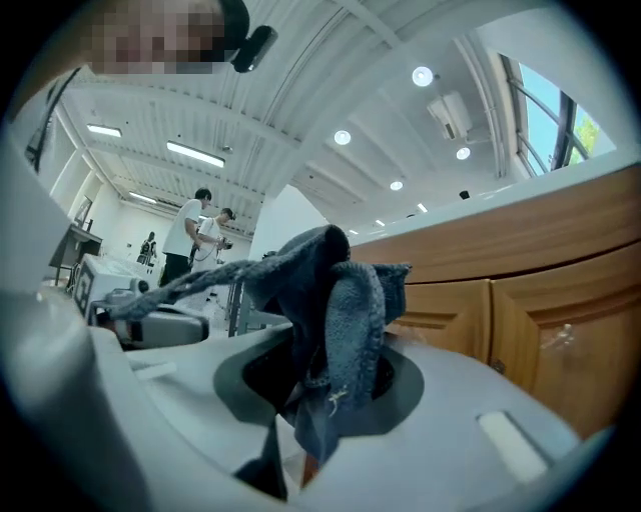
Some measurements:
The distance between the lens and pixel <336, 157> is 6.148m.
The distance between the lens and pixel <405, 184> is 6.788m.
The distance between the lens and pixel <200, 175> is 2.882m.
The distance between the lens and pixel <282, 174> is 2.688m.
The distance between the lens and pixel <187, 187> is 3.403m.
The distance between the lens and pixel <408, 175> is 6.270m.
